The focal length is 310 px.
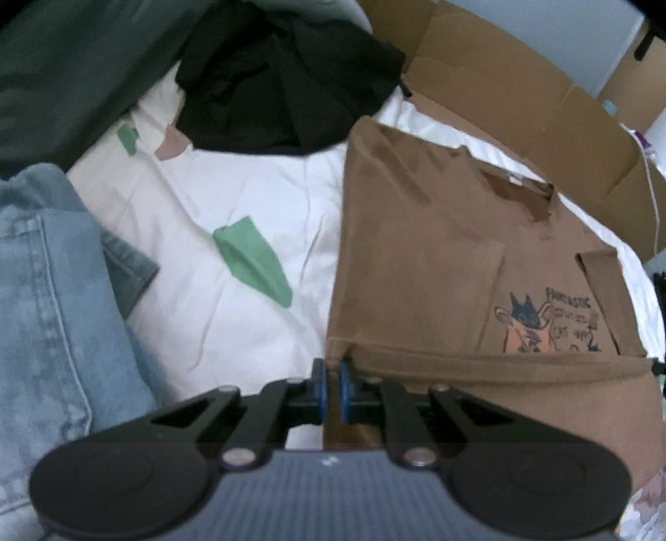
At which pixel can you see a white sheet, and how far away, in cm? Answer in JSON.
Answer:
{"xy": [233, 175], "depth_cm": 24.2}

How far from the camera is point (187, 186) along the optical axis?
0.229 metres

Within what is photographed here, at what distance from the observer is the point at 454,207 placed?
287 mm

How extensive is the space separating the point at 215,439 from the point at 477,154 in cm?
46.8

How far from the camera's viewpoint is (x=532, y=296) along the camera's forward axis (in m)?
0.264

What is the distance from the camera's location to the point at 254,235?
0.215m

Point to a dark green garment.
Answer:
(63, 75)

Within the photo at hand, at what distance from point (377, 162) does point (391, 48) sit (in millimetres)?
187

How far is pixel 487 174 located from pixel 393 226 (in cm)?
21.4

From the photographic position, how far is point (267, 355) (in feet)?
0.619

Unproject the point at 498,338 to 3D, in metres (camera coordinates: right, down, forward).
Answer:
(0.146, 0.038, 0.232)

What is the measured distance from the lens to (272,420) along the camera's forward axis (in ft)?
0.245

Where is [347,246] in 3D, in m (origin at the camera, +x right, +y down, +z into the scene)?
(0.014, -0.035, 0.225)

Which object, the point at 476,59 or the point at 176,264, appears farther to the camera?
the point at 476,59

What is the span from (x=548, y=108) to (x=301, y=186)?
1.829 feet

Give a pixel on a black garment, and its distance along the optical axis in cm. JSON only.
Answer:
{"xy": [283, 92], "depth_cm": 25.5}

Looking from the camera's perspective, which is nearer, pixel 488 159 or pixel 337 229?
pixel 337 229

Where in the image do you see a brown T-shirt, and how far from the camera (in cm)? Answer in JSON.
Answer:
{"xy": [416, 258], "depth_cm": 24.3}

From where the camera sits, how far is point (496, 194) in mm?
330

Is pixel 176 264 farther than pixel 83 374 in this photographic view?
Yes

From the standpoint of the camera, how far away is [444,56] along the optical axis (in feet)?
1.385
